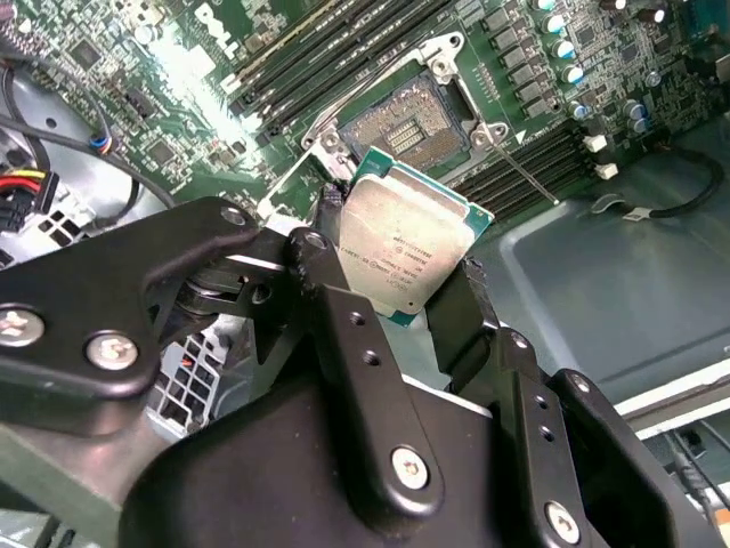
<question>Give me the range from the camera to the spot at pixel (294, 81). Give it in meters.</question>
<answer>0.238 m.</answer>
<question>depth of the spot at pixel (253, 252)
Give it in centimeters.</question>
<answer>10.8 cm.</answer>
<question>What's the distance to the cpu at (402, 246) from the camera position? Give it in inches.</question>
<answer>5.7 in.</answer>
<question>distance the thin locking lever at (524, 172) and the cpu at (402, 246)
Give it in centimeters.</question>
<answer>15.9 cm.</answer>
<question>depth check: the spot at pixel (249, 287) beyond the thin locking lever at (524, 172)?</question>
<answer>No.</answer>
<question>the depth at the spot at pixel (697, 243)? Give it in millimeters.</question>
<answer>211 mm.</answer>
